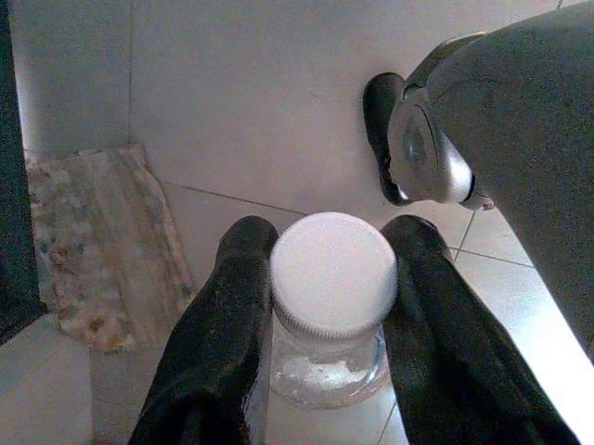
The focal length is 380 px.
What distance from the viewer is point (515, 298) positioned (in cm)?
63.6

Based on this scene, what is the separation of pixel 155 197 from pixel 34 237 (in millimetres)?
249

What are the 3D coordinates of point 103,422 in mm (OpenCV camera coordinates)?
(-476, 484, 901)

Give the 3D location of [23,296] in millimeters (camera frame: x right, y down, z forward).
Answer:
(-523, 140, 704)

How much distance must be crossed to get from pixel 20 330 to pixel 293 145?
617 mm

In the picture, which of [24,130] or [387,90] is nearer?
[387,90]

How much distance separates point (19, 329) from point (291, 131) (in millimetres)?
625

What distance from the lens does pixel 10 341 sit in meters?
0.675

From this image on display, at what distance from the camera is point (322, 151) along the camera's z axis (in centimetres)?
57.4

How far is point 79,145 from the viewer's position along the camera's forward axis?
2.016 ft

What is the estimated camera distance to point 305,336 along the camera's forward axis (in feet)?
0.253

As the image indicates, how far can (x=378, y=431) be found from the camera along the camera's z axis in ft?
2.646

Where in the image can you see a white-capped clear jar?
(332, 297)

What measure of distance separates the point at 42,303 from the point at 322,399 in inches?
32.17

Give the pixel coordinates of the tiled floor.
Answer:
[261,102]

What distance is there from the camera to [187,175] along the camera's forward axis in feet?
2.019

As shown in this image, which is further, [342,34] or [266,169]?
[266,169]

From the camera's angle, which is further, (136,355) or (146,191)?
(136,355)

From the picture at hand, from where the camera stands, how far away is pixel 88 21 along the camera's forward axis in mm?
547
